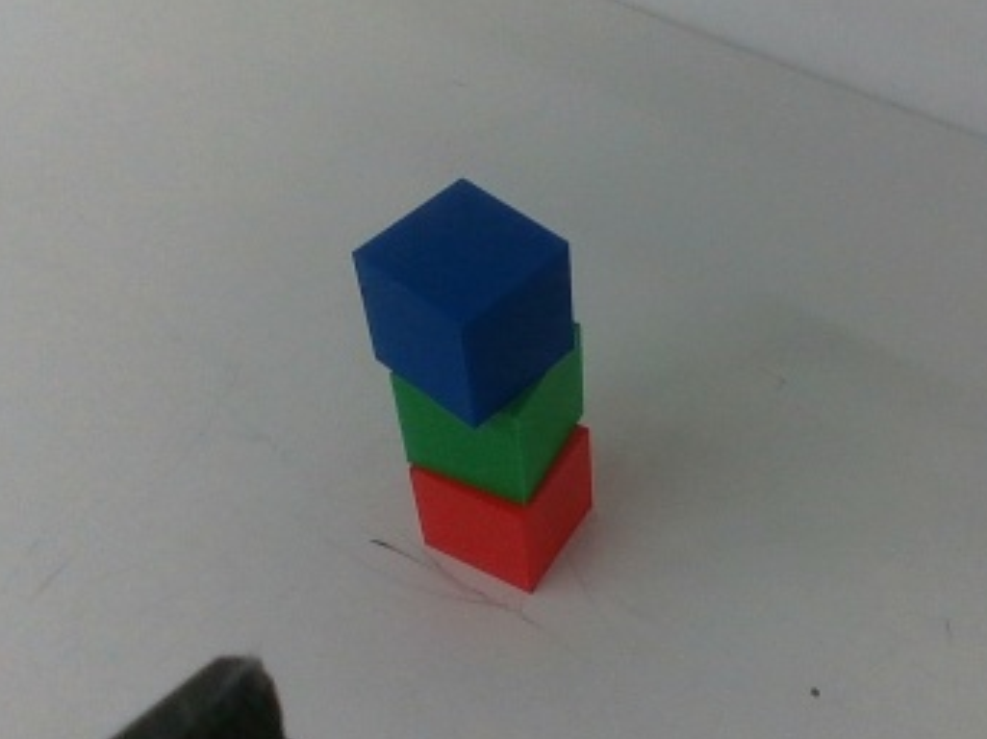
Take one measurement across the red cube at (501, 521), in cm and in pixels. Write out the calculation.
Physical size: about 6.8 cm
Endpoints: (424, 541), (590, 500)
Size in the image = sqrt((590 - 424)^2 + (541 - 500)^2) = 171 px
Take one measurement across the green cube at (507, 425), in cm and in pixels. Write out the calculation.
Physical size: about 6.6 cm
Endpoints: (409, 452), (582, 406)
Size in the image = sqrt((582 - 409)^2 + (452 - 406)^2) = 179 px
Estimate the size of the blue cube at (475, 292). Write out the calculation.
Physical size: about 7.3 cm
Endpoints: (385, 362), (552, 234)
Size in the image = sqrt((552 - 385)^2 + (362 - 234)^2) = 210 px
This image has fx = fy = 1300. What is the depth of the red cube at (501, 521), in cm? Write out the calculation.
Depth = focal length * physical size / size in the image = 1300 * 6.8 / 171 = 51.7 cm
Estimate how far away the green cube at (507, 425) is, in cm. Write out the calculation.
Depth = focal length * physical size / size in the image = 1300 * 6.6 / 179 = 47.9 cm
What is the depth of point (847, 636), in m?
0.501
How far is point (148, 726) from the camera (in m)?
0.098
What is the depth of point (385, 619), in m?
0.504
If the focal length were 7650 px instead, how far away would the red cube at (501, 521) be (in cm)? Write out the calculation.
Depth = focal length * physical size / size in the image = 7650 * 6.8 / 171 = 304.2 cm
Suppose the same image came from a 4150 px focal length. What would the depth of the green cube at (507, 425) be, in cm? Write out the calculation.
Depth = focal length * physical size / size in the image = 4150 * 6.6 / 179 = 153.0 cm
